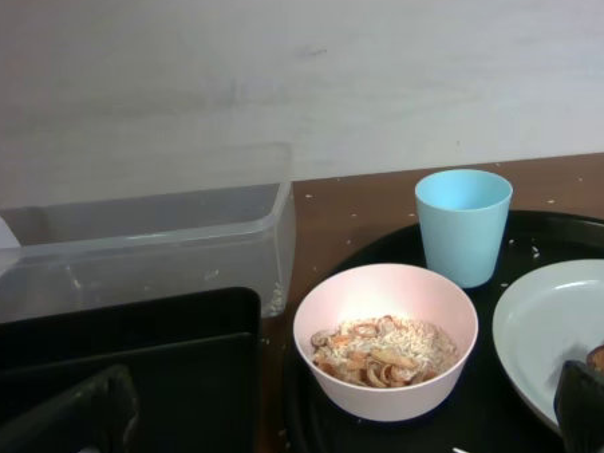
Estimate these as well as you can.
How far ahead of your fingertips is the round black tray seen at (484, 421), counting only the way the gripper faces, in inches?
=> roughly 4.7 inches
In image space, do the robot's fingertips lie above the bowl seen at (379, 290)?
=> no
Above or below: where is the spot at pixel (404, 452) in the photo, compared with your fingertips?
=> below
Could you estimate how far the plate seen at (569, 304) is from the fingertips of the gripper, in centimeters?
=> roughly 30.5 centimeters
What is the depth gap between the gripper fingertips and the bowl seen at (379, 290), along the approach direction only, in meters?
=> roughly 0.206 meters
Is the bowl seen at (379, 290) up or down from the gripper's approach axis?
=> down
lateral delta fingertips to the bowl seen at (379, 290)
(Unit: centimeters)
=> right by 2.3 centimeters
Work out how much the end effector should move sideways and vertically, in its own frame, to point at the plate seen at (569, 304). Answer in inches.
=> right by 6.9 inches, then down by 5.1 inches
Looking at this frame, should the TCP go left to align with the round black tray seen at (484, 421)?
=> no
